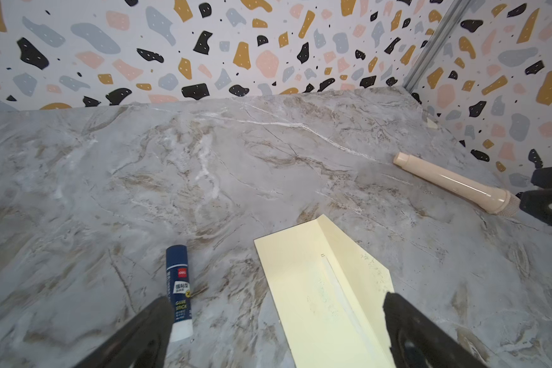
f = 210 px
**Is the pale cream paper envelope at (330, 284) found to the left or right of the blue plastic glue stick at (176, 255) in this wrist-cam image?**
right

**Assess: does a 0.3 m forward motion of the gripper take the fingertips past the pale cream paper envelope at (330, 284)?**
Yes

